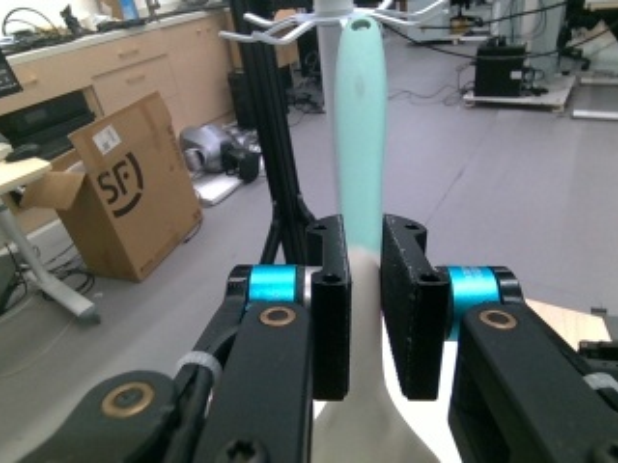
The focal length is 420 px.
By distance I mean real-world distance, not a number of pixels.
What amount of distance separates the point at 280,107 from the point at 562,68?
3.02m

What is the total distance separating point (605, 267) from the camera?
148.3 centimetres

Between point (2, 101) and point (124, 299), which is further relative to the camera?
point (2, 101)

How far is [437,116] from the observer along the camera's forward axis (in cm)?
306.5

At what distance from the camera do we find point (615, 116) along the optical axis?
2.56 meters

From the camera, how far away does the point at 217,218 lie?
220.3cm

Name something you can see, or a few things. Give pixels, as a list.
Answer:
- smooth matt mint-green handle (362, 126)

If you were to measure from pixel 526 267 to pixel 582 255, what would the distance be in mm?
228

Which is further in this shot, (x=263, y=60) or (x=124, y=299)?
(x=124, y=299)

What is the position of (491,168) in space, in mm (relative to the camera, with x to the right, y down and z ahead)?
(995, -342, 2244)

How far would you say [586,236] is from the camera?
5.399 feet

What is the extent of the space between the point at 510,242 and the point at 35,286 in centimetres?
202.7

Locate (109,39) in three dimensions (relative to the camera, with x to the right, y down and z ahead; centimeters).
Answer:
(-116.1, -111.9, 244.4)

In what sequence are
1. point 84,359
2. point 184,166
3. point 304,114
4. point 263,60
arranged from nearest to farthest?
point 263,60
point 84,359
point 184,166
point 304,114

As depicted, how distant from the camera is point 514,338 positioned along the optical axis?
0.211ft

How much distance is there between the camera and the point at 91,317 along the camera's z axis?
5.403 ft

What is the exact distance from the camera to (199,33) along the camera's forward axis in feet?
9.87

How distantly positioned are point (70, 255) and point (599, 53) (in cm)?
413.5
